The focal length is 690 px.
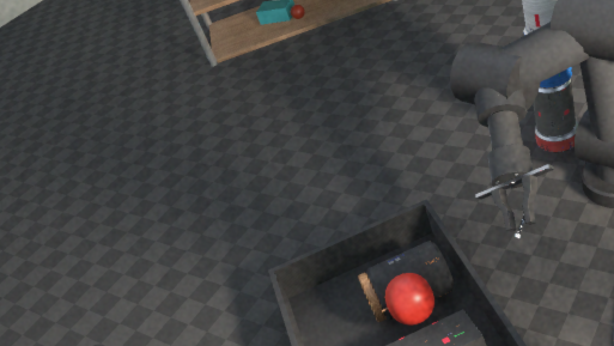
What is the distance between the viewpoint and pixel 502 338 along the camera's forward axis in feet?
3.313

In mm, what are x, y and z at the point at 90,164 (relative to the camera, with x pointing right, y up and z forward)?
(-545, 21, 1827)

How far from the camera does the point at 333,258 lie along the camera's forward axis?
120.5 centimetres

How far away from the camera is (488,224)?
1.206m

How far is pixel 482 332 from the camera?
1.037m

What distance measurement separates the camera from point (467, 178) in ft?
4.318

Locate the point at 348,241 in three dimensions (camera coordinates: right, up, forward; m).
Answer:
(0.073, -0.118, 1.194)

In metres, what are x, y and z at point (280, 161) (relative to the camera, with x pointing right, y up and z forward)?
(-0.057, 0.027, 1.567)

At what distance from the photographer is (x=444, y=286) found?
1072mm

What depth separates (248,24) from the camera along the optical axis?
2.167 m

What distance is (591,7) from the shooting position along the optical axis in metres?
0.924

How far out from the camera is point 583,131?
1106 mm
